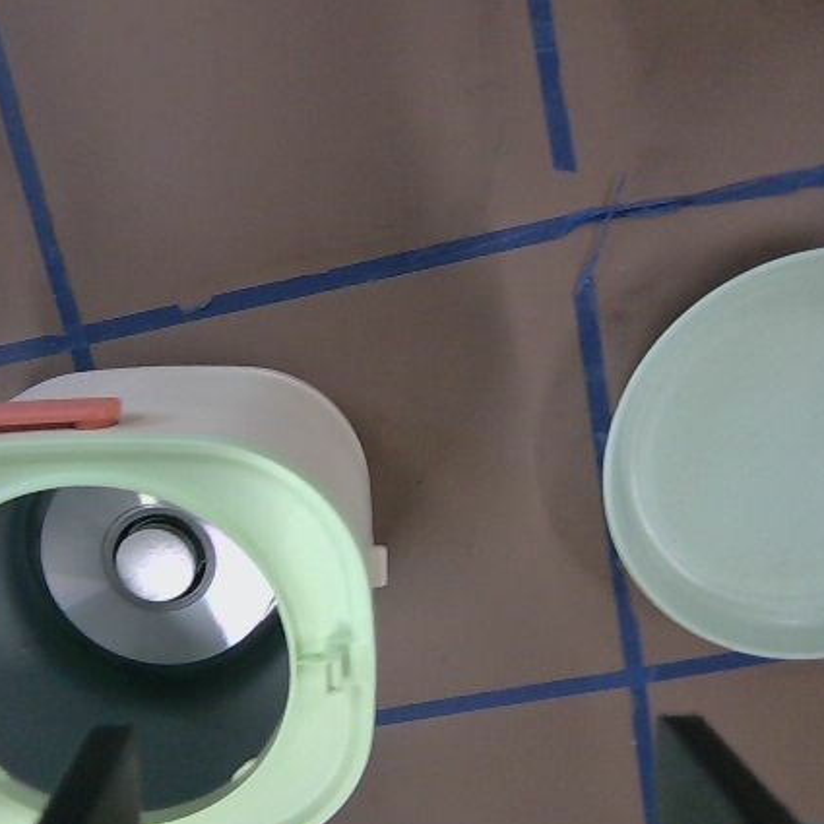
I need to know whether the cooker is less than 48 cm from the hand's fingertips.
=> Yes
